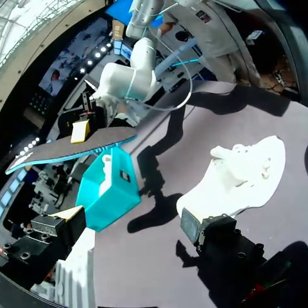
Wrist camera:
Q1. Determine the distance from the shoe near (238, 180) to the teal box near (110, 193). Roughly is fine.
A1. about 39 cm

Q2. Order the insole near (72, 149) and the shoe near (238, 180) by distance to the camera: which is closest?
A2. the insole

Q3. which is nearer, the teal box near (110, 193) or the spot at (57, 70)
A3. the teal box near (110, 193)

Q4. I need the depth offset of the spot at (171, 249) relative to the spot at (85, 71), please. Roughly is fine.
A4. about -414 cm

